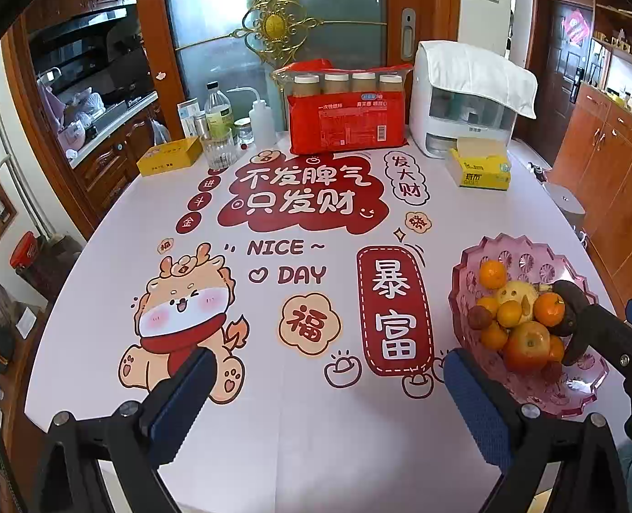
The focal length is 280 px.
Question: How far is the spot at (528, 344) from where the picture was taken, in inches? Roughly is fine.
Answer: Looks like 10 in.

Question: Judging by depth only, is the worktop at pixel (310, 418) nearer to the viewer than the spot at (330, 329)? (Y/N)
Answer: Y

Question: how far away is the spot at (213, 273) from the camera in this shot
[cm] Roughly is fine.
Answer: It's roughly 42 cm from the lens.

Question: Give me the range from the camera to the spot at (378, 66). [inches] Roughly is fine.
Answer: Roughly 25 in.

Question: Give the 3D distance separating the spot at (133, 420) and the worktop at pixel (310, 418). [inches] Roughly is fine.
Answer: approx 10 in

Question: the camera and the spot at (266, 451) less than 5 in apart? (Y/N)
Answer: N

